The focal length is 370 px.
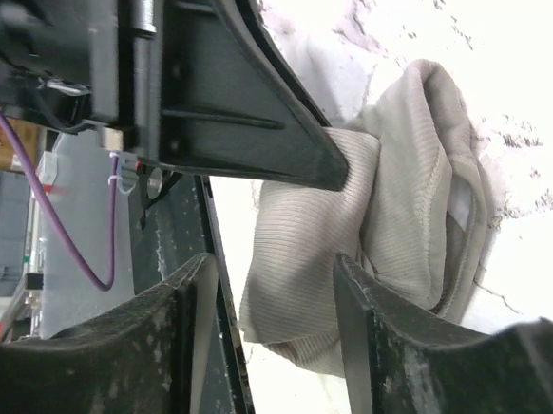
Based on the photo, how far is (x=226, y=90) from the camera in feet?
0.488

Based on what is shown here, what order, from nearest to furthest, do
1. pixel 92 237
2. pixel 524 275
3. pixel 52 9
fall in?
1. pixel 524 275
2. pixel 52 9
3. pixel 92 237

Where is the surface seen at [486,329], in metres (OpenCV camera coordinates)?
(0.075, 0.044, 0.129)

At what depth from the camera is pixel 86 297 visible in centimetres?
47.7

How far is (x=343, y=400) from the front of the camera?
0.553 ft

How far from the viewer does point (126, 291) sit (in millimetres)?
377

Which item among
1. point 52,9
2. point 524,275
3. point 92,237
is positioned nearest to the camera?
point 524,275

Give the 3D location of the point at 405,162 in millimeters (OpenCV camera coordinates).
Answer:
(51, -17, 146)

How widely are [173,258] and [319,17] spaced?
21.6 centimetres

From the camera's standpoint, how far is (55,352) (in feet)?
0.159

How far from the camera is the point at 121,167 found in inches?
17.79

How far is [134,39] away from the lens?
0.453ft

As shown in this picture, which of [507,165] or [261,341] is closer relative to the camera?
[507,165]

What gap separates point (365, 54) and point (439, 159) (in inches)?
3.52

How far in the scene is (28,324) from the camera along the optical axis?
2.514ft

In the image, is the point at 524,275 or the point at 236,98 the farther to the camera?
the point at 236,98

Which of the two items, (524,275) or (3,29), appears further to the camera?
(3,29)

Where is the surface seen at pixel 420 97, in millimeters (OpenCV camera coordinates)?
(55, -42, 140)

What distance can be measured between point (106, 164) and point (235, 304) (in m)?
0.349

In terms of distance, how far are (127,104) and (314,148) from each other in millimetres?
75

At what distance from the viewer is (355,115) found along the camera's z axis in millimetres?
190

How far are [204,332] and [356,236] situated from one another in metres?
0.079

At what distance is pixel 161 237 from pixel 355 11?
0.243m
